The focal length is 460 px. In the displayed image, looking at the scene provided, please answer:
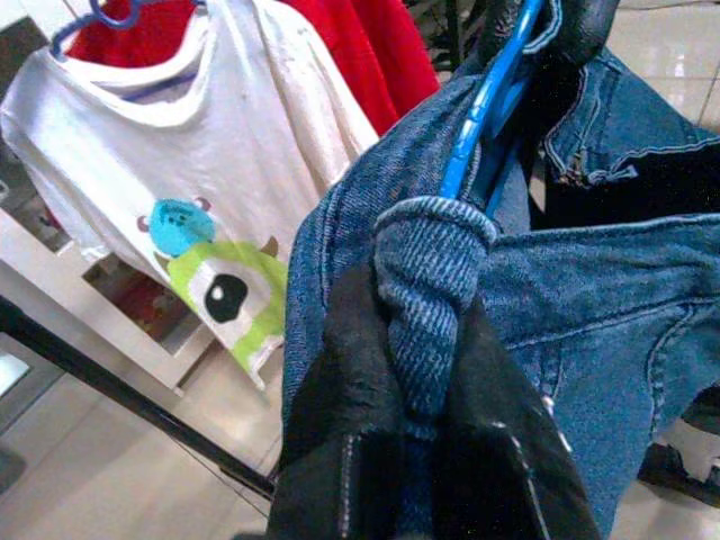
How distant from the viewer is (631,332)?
14.1 centimetres

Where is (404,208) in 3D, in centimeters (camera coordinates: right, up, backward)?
(0.7, 1.0, -7.4)

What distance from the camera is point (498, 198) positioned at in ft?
0.554

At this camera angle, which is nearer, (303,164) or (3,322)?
(3,322)

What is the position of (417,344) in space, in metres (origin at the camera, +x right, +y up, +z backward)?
(0.008, -0.011, -0.065)

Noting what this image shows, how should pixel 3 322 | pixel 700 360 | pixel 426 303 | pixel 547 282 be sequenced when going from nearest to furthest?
pixel 426 303 → pixel 547 282 → pixel 700 360 → pixel 3 322

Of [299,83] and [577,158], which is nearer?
[577,158]

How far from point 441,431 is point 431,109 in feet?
0.280

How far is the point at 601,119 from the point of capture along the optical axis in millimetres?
195

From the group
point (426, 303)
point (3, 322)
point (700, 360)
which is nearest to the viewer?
point (426, 303)

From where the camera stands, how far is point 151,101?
1.684 feet

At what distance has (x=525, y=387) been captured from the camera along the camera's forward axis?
0.064m

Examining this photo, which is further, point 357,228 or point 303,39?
point 303,39

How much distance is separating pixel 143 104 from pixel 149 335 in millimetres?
660

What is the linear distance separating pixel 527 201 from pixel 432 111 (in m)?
0.078

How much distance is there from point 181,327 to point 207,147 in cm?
69.6

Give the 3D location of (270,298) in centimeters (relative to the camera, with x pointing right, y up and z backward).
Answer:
(-15.4, -4.9, -76.8)

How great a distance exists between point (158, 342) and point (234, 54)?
78.1 cm

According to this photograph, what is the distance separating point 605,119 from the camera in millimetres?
196

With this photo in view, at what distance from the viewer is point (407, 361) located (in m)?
0.065

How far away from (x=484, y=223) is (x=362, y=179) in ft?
0.174

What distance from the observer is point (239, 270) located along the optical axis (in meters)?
0.713

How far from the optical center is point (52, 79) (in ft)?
1.549
